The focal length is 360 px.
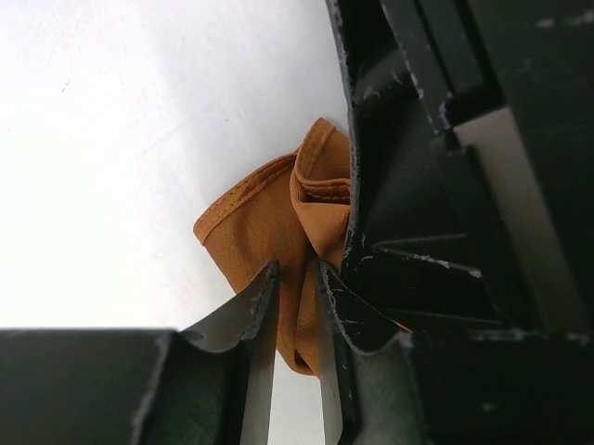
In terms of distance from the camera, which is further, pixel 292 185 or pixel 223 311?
pixel 292 185

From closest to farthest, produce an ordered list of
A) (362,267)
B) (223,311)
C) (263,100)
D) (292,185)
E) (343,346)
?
(343,346) < (223,311) < (362,267) < (292,185) < (263,100)

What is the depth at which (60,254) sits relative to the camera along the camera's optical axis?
0.741 ft

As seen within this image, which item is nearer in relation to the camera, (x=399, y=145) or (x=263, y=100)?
(x=399, y=145)

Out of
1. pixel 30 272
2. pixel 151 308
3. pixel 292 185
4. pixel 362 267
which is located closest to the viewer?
pixel 362 267

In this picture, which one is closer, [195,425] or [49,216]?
[195,425]

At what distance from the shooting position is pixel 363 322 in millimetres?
85

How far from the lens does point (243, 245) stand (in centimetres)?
15.7

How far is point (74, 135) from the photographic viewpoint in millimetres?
213

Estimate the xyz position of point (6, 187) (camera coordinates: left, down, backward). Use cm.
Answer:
(19.1, -2.5, -23.4)

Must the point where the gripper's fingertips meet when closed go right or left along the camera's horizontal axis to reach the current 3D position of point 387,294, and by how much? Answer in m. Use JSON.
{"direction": "right", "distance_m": 0.028}

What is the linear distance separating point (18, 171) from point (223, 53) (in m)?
0.161

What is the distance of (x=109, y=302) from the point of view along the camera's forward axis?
21.7cm

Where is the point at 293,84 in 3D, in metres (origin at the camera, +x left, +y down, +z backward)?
(0.003, -0.065, -0.167)

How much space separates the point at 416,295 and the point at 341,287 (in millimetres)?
23

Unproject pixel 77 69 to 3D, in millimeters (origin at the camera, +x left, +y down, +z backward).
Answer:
(128, -90, -207)

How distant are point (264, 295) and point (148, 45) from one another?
160 mm

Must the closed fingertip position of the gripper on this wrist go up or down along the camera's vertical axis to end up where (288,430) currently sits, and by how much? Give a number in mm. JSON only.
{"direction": "down", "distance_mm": 88}

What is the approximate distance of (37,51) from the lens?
21.5 centimetres

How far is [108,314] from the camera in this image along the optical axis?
21.8 cm

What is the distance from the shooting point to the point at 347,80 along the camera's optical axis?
0.075 meters

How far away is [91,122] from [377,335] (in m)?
0.207

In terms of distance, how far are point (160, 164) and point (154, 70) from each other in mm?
49

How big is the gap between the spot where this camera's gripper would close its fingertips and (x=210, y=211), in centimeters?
4.5

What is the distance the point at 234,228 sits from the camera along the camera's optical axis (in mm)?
156

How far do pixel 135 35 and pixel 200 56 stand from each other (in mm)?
42

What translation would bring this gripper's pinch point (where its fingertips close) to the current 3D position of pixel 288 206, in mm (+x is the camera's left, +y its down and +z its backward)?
(3, -26, -12)
